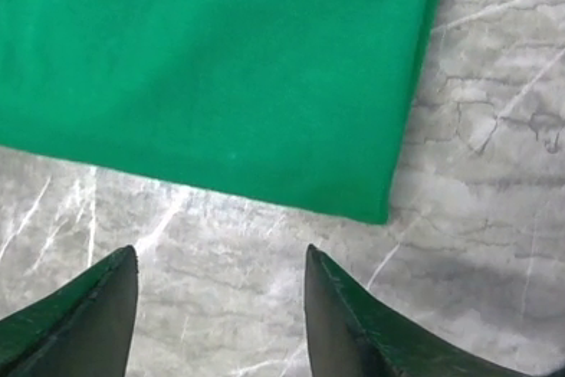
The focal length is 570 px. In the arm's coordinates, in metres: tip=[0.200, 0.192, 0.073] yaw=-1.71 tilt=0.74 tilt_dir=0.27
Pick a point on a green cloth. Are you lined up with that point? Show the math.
Green cloth: at (206, 19)
Spot straight below the gripper: (285, 209)
Error right in the image ≈ -0.019 m
Error up in the image ≈ 0.065 m
Image right, in the arm's axes = (cos(yaw), sin(yaw)) = (cos(-1.71), sin(-1.71)) = (-0.139, -0.990)
Image up, in the arm's axes = (-sin(yaw), cos(yaw)) = (0.990, -0.139)
Move = error right * image right + error up * image up = -0.019 * (-0.139, -0.990) + 0.065 * (0.990, -0.139) = (0.067, 0.010) m
Goal = tip + move = (0.200, 0.192) + (0.067, 0.010) = (0.267, 0.202) m
Distance to move = sqrt(0.067^2 + 0.010^2) = 0.068 m
Lined up (within 0.02 m)? 0.068 >= 0.02, so no
